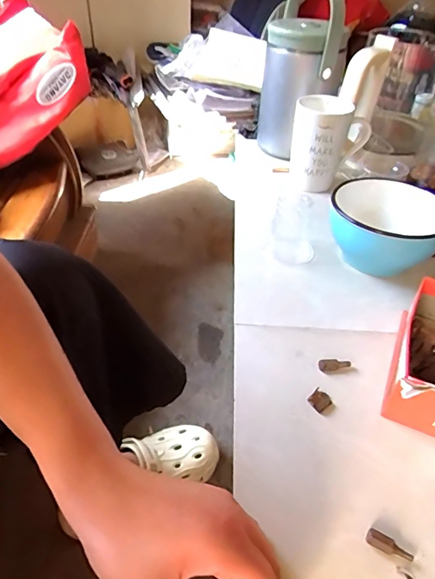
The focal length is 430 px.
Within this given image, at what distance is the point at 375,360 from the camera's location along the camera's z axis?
16.33 inches

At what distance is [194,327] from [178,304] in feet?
0.29

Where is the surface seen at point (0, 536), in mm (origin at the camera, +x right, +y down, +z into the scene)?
(-350, 399, 690)

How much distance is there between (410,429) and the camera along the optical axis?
35.8cm

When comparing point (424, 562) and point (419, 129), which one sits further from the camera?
point (419, 129)

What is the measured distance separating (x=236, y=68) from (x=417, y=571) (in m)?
0.89

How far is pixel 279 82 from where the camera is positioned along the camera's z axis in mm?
692

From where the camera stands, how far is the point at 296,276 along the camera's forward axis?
1.721 feet

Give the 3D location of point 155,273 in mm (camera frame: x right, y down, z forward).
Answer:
(-169, -44, 1164)

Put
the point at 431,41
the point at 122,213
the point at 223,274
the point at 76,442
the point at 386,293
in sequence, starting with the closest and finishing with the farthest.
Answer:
the point at 76,442, the point at 386,293, the point at 431,41, the point at 223,274, the point at 122,213

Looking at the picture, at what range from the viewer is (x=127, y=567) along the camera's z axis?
8.89 inches

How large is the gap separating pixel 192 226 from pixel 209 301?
0.37 metres

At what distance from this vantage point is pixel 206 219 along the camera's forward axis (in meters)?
1.43

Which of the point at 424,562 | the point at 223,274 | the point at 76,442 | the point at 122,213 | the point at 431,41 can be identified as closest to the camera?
the point at 76,442

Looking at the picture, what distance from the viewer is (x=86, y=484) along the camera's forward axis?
0.796 ft

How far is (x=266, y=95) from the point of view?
2.444 feet

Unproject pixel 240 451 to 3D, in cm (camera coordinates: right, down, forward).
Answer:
(1.8, 12.7, 33.5)

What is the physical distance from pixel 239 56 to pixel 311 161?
1.262ft

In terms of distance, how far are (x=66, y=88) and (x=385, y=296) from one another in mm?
722

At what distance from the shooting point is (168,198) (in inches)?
58.24

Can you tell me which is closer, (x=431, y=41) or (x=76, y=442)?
(x=76, y=442)

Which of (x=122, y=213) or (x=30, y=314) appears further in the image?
(x=122, y=213)

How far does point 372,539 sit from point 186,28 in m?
1.93
